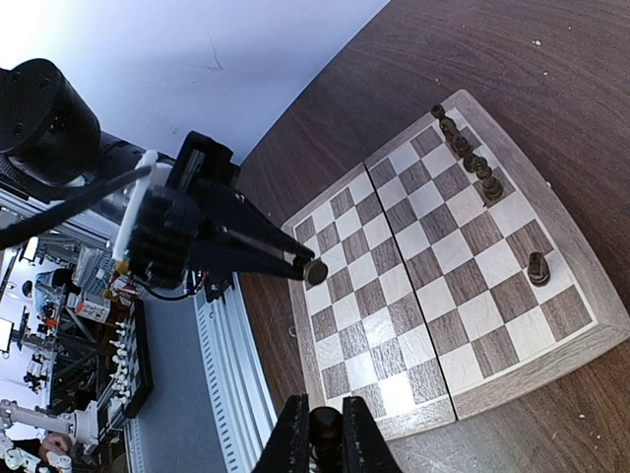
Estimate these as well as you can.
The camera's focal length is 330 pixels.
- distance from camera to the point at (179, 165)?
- 184 millimetres.
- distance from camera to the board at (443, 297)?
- 256 millimetres.
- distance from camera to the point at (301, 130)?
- 555 millimetres.
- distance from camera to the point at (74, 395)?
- 2659 millimetres.
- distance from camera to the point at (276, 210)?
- 515 millimetres.
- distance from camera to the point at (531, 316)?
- 201 millimetres.
